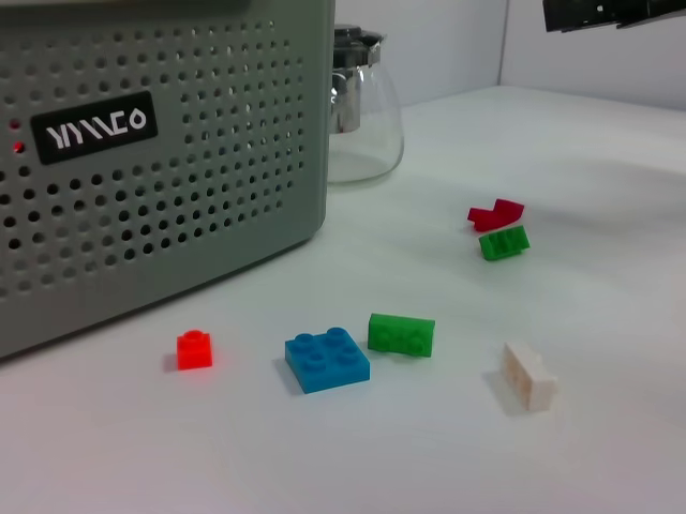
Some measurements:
**Question:** Depth estimate for the small red block near [194, 345], please. Report lengths in inches. Roughly is fine. Leave out the unit.
**Answer:** 12

**Question:** Does the small red block near [194, 345] surpass 0.2 inches in width?
**Answer:** yes

